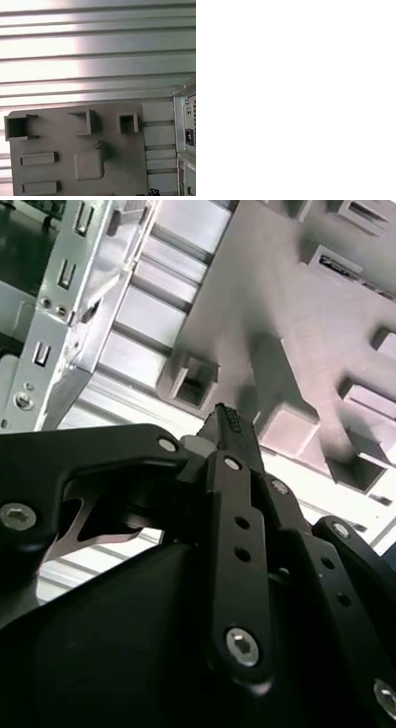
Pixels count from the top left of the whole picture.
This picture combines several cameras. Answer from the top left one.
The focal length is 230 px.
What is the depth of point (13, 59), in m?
0.381
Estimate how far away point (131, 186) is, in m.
0.372
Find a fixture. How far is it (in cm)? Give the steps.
Location: (80, 141)
Opposite edges: (12, 178), (145, 163)
Size in pixels = sqrt((145 - 12)**2 + (178 - 163)**2) = 134 px
Real size ~ 21.8 cm
Distance from the camera = focal length * real size / size in pixels = 230 * 21.8 / 134 = 37.4 cm
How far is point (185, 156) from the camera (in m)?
0.330
